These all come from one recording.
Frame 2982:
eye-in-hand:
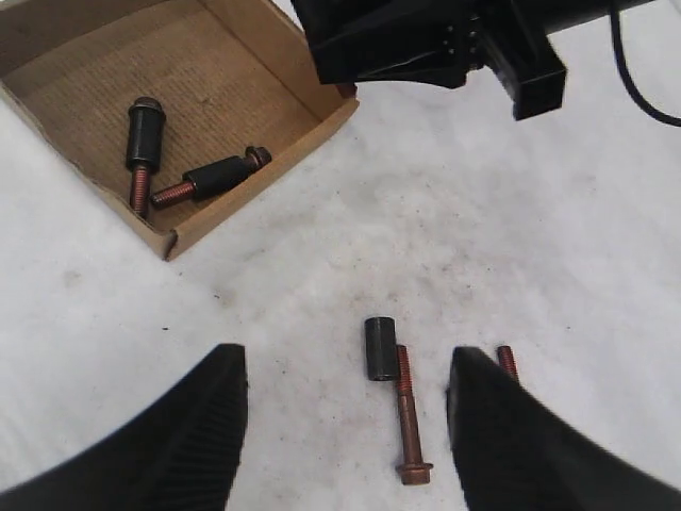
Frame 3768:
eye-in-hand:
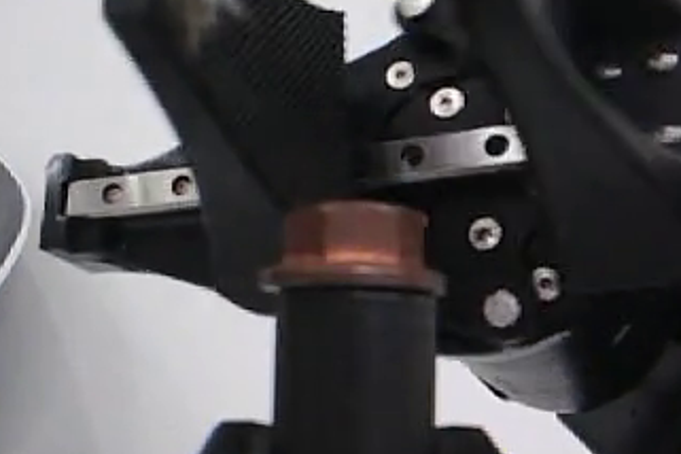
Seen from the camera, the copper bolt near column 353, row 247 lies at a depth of 0.109 m.
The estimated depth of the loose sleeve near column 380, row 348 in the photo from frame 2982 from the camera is 0.295 m.
